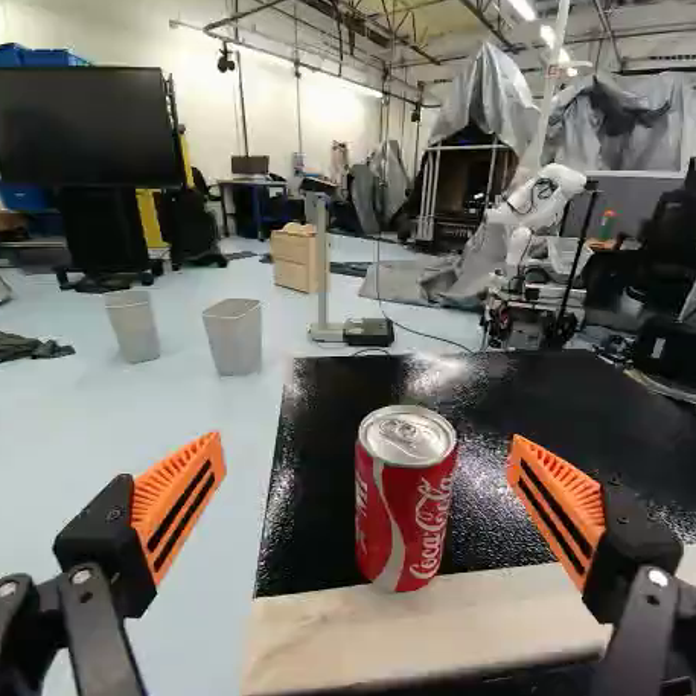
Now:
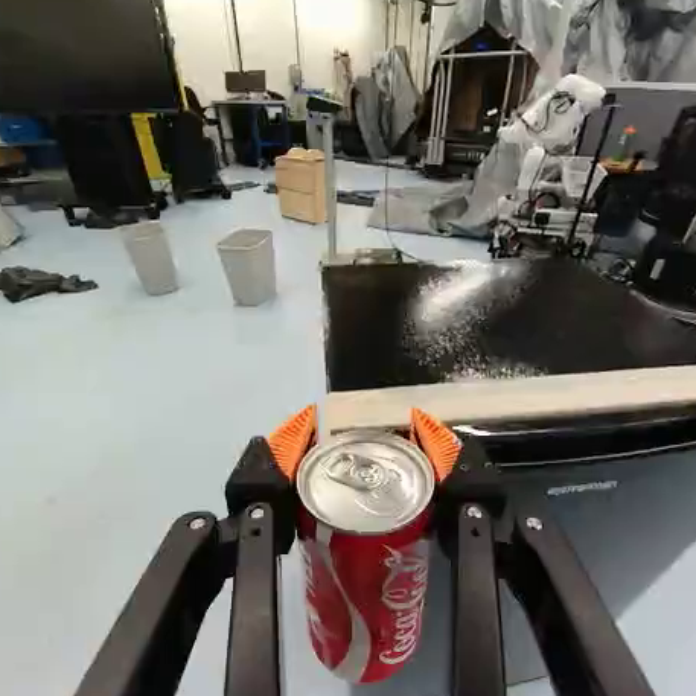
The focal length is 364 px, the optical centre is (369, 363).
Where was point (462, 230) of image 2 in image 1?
[452, 302]
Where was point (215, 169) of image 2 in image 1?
[215, 240]
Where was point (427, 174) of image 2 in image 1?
[417, 248]
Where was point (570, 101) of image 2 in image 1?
[552, 187]
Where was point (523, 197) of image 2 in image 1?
[511, 272]
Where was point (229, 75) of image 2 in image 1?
[235, 159]
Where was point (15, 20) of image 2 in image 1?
[29, 99]
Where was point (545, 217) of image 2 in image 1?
[535, 292]
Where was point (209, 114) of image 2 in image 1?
[213, 192]
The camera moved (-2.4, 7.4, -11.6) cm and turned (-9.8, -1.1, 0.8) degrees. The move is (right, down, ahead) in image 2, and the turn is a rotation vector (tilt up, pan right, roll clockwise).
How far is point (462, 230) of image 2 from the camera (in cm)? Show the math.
In image 1: (452, 302)
Lens distortion: small
Corrected for the turn = (452, 302) rotated by (9.8, 1.1, -0.8) degrees = (462, 234)
Shift in y = 234 - 230 = 4 px, too small to triangulate
Depth by eye: about 325.7 cm
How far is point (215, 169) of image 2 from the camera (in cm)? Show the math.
In image 1: (215, 240)
Lens distortion: small
Corrected for the turn = (215, 240) rotated by (9.8, 1.1, -0.8) degrees = (210, 169)
Shift in x = 210 - 215 = -5 px, too small to triangulate
Depth by eye: about 440.1 cm
